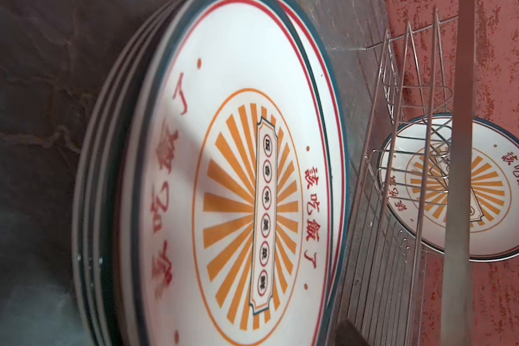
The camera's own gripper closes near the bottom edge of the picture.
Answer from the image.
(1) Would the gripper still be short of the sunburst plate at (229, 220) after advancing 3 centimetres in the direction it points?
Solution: yes
